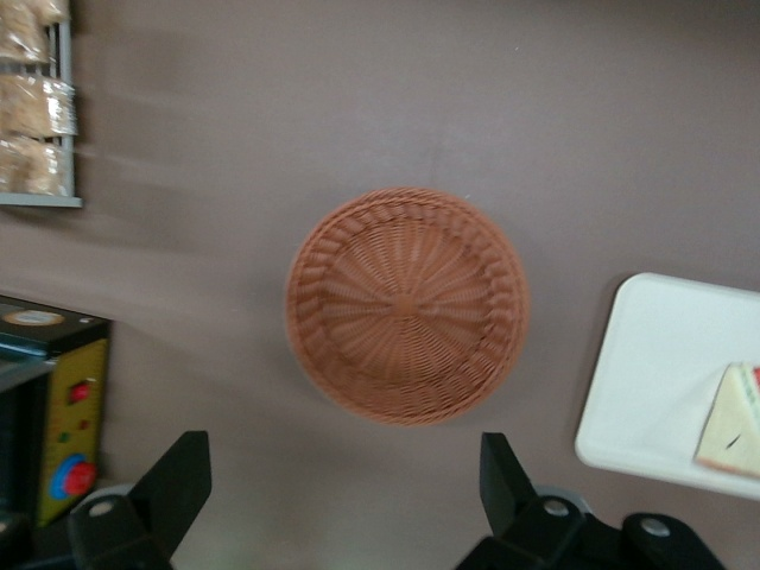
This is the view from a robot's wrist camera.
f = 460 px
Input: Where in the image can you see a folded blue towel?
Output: I can't tell, because I don't see any folded blue towel.
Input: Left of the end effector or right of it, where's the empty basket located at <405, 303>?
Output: right
